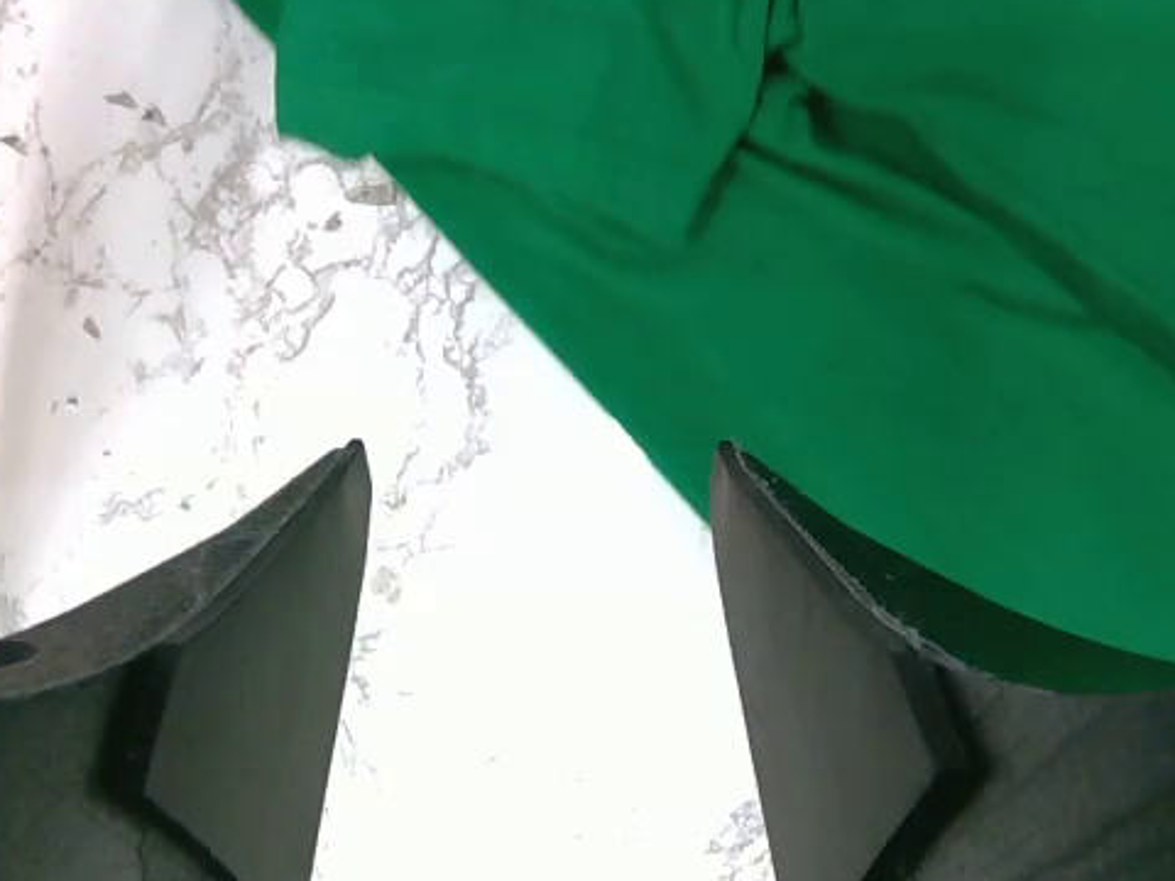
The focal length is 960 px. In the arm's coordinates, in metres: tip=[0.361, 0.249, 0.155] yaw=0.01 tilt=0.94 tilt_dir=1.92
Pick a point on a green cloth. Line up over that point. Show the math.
Green cloth: at (872, 104)
Where the gripper would land: (737, 410)
Offset right in the picture ≈ 0.037 m
Offset up in the picture ≈ 0.083 m
Picture right, in the arm's axes = (cos(yaw), sin(yaw)) = (cos(0.01), sin(0.01)) = (1.000, 0.010)
Picture up, in the arm's axes = (-sin(yaw), cos(yaw)) = (-0.010, 1.000)
Move = offset right * picture right + offset up * picture up = 0.037 * (1.000, 0.010) + 0.083 * (-0.010, 1.000) = (0.036, 0.083) m
Target = tip + move = (0.361, 0.249) + (0.036, 0.083) = (0.397, 0.332) m
Distance to move = sqrt(0.036^2 + 0.083^2) = 0.090 m
Already lined up (within 0.02 m)? 0.090 >= 0.02, so no
